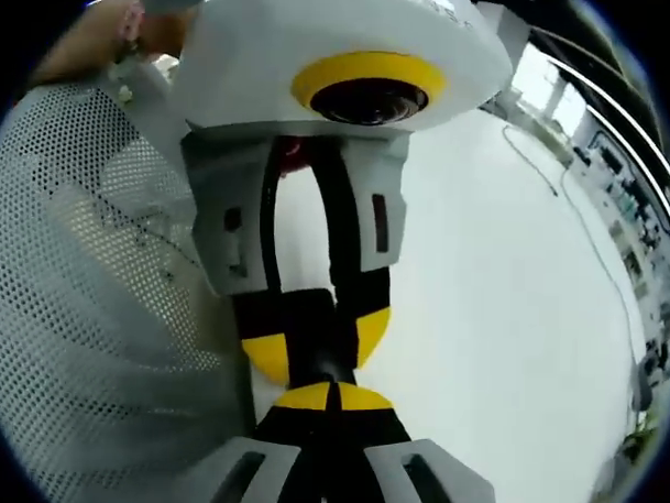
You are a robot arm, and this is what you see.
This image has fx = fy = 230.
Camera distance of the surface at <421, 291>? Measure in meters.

0.18 meters

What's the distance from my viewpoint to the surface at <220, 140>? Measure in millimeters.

65 millimeters

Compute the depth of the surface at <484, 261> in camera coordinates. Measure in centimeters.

20 centimeters

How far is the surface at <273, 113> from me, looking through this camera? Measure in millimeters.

53 millimeters

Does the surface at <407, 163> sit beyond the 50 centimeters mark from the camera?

No

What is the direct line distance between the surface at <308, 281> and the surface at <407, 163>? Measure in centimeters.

21 centimeters

